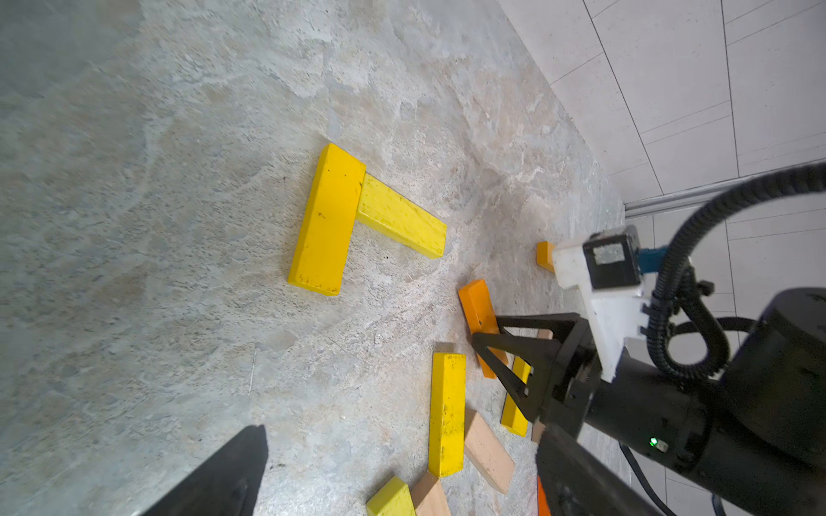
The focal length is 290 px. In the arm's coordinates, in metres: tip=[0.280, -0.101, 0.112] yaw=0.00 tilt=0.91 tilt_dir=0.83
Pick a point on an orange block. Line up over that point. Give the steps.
Orange block: pixel (478, 303)
Spot straight below the gripper: (290, 384)
Error right in the image ≈ 0.166 m
Error up in the image ≈ 0.048 m
Image right, in the arm's axes = (cos(yaw), sin(yaw)) = (cos(0.00), sin(0.00)) = (1.000, 0.000)
Image up, in the arm's axes = (-sin(yaw), cos(yaw)) = (0.000, 1.000)
Move = error right × image right + error up × image up = 0.166 × (1.000, 0.000) + 0.048 × (0.000, 1.000) = (0.166, 0.048) m
Goal = tip + move = (0.280, -0.101) + (0.166, 0.048) = (0.446, -0.053) m
Distance to move = √(0.166² + 0.048²) = 0.173 m
Lined up before the move (within 0.02 m)? 0.173 ≥ 0.02, so no
